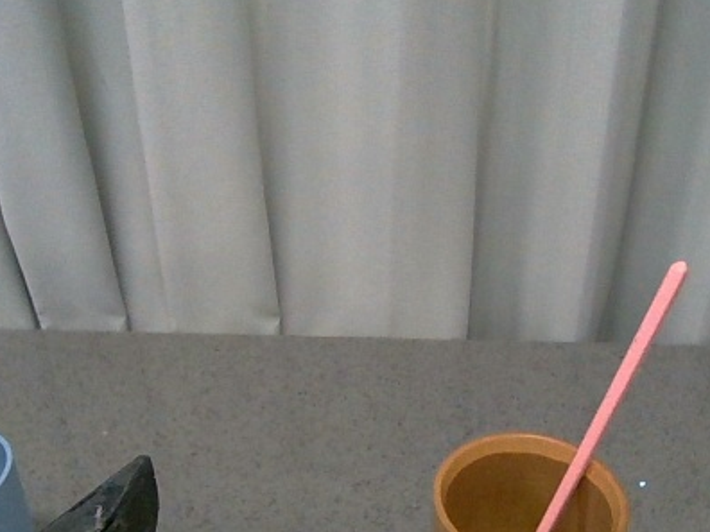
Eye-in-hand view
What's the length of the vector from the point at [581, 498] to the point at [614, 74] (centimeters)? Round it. 34 centimeters.
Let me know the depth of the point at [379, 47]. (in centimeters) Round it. 53 centimeters.
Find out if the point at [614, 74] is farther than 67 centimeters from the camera No.
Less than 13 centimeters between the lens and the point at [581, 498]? No.
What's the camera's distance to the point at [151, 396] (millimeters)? 572 millimeters.
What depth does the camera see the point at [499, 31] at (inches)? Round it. 22 inches.
